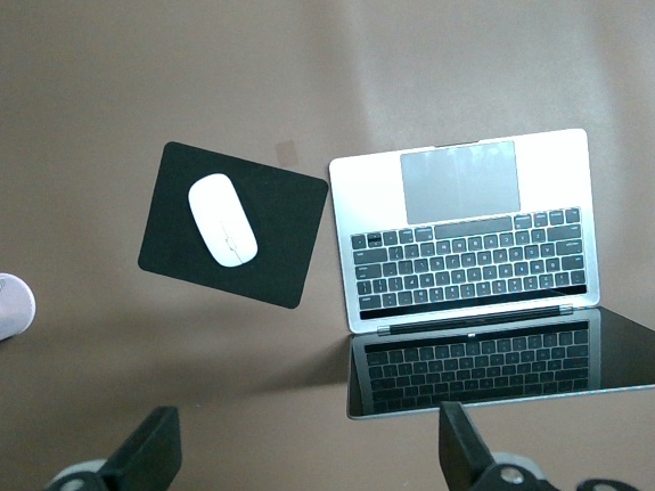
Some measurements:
The estimated depth of point column 408, row 54 from the camera is 516 mm.
The estimated depth of point column 588, row 99 from the camera is 506 mm.
The estimated depth of point column 337, row 442 from the camera is 553 mm.
The estimated depth of point column 305, row 117 from the camera is 529 mm.
The estimated depth of point column 133, row 459 from the camera is 118 mm.
The estimated depth of point column 366, row 295 from the camera is 533 mm.
The straight-line distance between point column 133, row 459 and point column 337, row 442 is 480 mm.
